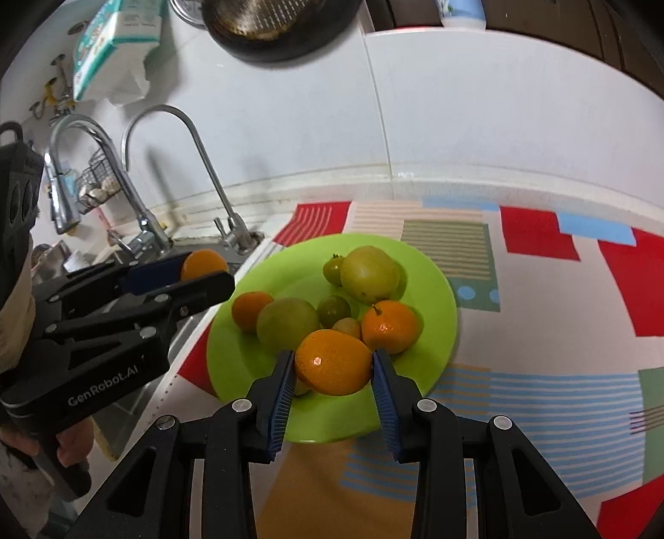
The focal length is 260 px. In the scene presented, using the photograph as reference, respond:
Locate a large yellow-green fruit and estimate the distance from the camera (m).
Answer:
(369, 274), 0.206 m

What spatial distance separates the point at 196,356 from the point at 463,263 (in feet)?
0.926

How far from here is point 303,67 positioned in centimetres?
26.9

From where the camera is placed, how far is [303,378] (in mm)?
106

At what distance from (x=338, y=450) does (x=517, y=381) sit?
0.450 feet

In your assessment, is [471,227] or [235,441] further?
[471,227]

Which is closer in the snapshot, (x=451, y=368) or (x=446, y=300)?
(x=451, y=368)

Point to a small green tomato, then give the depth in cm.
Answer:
(332,269), 24.7 cm

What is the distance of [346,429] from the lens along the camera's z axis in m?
0.139

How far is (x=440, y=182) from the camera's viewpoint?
0.312 m

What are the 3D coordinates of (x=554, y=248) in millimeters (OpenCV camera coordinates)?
(261, -30, 225)

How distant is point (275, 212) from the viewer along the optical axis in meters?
0.439

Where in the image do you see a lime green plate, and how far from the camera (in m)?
(427, 265), 0.230 m

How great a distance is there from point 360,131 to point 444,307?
0.254m

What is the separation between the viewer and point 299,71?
0.901 ft

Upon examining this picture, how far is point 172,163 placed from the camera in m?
0.456

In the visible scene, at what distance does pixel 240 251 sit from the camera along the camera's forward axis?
395mm

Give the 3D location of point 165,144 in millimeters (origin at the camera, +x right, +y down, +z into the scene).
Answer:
(-346, -268, 423)

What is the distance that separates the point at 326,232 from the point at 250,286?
129 millimetres
